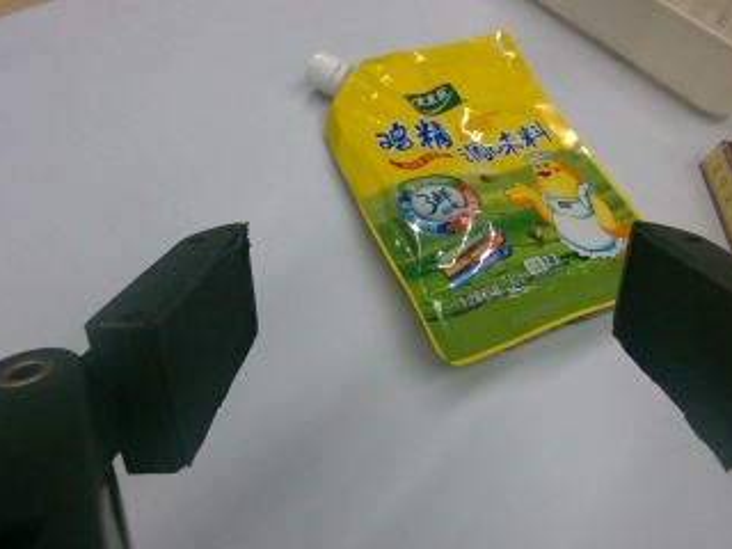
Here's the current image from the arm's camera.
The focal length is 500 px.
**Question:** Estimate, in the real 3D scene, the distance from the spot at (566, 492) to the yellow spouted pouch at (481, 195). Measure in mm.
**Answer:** 140 millimetres

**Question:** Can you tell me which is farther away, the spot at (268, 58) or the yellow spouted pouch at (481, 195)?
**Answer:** the spot at (268, 58)

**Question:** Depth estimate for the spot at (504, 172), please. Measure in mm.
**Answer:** 263 millimetres

